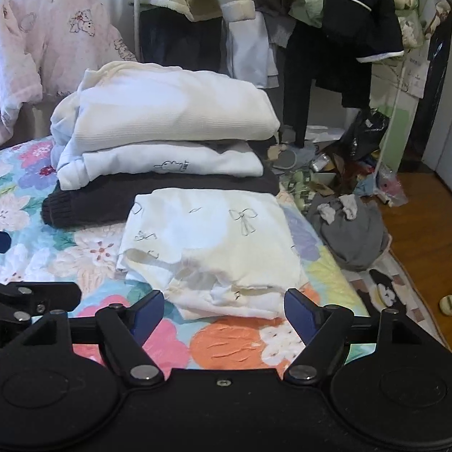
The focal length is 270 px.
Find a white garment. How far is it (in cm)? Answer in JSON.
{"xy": [218, 252], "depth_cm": 23.4}
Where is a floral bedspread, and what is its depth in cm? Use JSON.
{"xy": [0, 192], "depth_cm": 44.9}
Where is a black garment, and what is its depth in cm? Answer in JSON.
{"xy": [170, 41], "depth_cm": 81.0}
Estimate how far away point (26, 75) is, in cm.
54.7
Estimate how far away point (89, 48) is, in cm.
68.1
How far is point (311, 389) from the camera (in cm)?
5.1
